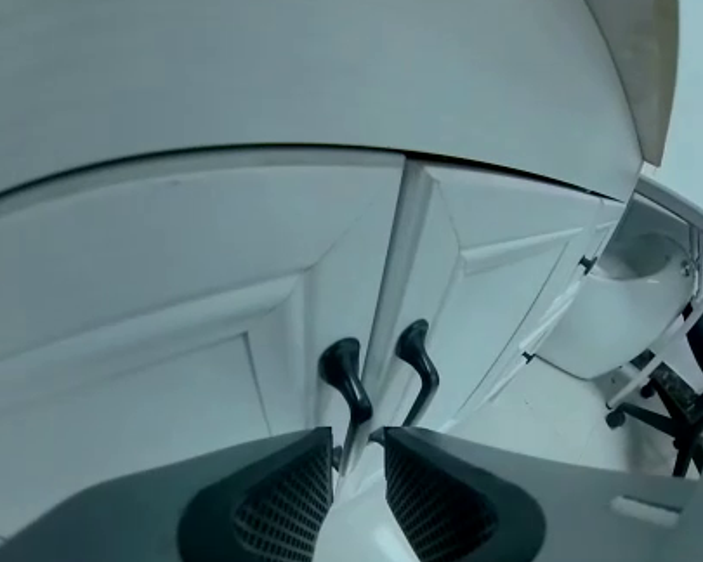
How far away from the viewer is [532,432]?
0.62 meters

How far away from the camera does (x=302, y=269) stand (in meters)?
0.08

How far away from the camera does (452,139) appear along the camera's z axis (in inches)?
2.86

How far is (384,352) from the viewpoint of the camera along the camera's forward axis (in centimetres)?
11.7

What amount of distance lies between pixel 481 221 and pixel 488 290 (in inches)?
2.59

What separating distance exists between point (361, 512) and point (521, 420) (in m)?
0.56

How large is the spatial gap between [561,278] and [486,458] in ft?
1.05

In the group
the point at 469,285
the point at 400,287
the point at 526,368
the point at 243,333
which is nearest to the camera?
the point at 243,333

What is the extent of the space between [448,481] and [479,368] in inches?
8.93

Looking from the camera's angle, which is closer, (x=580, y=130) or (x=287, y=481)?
(x=287, y=481)

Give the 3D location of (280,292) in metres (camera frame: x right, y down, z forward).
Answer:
(-0.023, 0.003, 0.081)

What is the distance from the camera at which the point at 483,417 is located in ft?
2.17

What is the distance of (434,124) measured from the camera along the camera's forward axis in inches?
2.62

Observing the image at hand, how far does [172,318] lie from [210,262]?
18 mm

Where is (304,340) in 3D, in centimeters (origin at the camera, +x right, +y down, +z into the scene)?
(-1.8, 2.2, 9.6)

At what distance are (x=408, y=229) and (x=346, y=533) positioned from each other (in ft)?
1.99

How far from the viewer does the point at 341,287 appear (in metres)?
0.10

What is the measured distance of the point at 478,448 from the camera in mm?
67

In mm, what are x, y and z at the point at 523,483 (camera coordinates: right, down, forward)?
(43, 50, 46)

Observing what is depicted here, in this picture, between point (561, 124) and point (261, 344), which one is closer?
point (261, 344)

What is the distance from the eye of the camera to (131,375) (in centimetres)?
6.6

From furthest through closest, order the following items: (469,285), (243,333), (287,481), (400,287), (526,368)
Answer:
(526,368)
(469,285)
(400,287)
(243,333)
(287,481)

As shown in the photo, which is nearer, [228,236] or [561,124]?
[228,236]
